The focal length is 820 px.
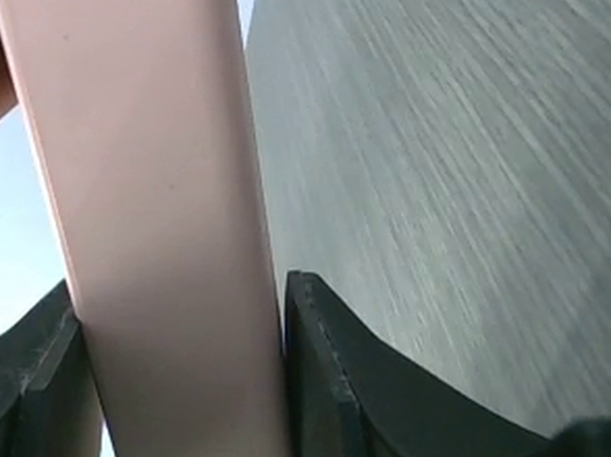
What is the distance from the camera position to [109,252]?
10.8cm

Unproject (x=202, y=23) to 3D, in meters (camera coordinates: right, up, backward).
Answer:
(-0.012, 0.024, -0.095)

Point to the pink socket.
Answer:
[111,100]

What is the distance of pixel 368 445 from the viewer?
7.4cm

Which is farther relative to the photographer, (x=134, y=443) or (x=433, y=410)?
(x=134, y=443)

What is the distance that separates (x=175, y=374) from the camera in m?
0.118

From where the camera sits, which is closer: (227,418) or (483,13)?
(227,418)

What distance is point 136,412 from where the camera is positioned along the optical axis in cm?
12.0

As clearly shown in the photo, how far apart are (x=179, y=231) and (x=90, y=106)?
0.020m

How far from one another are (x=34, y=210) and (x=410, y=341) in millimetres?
452

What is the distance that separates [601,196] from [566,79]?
25 millimetres

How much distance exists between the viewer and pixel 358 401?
0.279 ft

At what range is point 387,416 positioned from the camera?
0.079 m

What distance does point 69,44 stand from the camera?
0.095 metres

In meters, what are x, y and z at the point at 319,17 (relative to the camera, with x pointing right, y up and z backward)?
(0.005, 0.084, -0.323)

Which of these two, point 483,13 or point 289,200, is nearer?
point 483,13

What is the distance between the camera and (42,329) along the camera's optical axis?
0.338 ft

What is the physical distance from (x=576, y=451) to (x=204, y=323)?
0.078 meters
